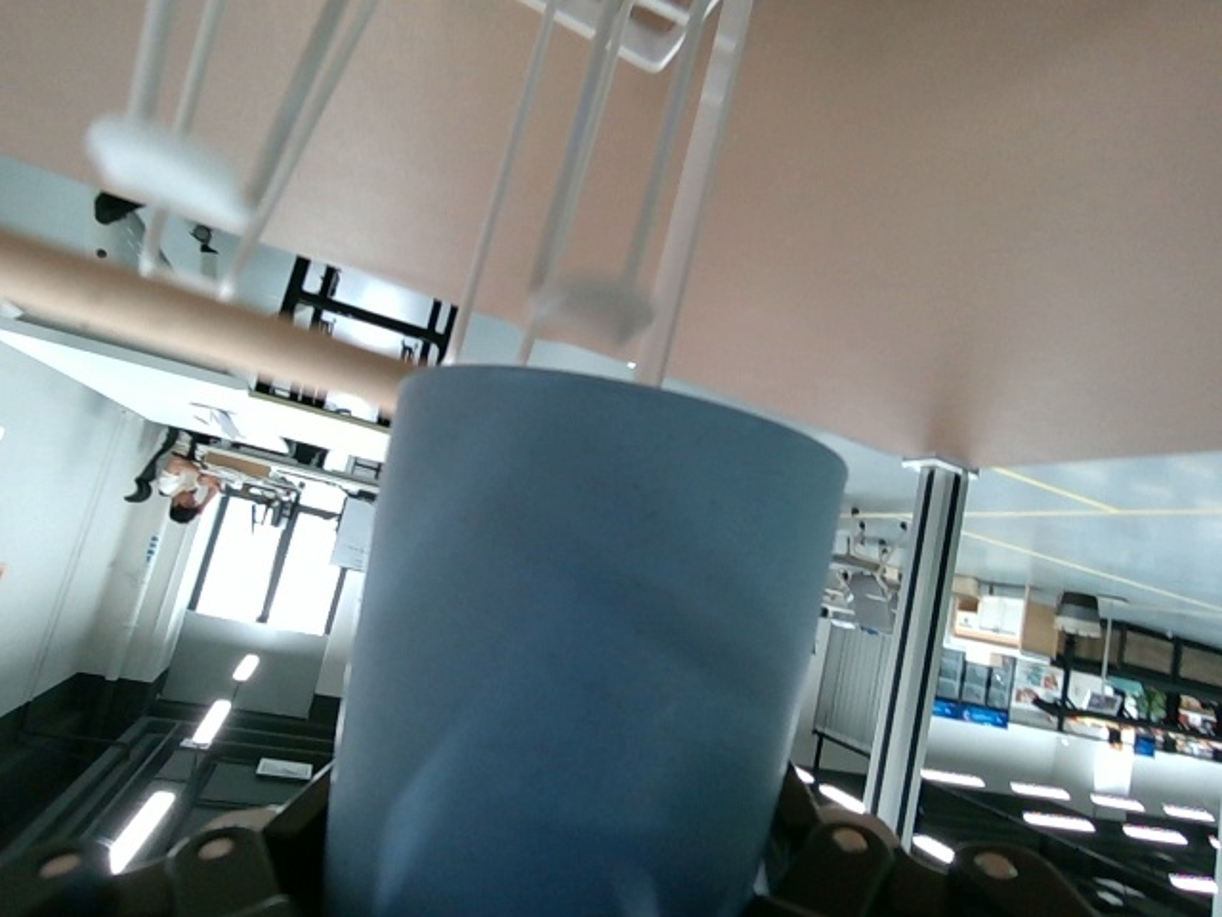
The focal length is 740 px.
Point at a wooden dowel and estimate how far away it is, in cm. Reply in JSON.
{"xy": [191, 316], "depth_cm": 14.7}
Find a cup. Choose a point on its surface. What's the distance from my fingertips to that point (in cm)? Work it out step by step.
Where the fingertips would meet: at (570, 746), depth ≈ 16.4 cm
Cup: at (585, 648), depth ≈ 9.3 cm
Ahead = object depth - fingertip depth = 9.3 - 16.4 = -7.1 cm
Right of the fingertips ≈ 0.6 cm
Down from the fingertips ≈ -3.9 cm
Straight-line distance = √(ahead² + right² + down²) = √((-7.1)² + 0.6² + (-3.9)²) = 8.1 cm
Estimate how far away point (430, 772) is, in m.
0.096
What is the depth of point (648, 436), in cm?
9.3
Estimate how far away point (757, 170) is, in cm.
33.7
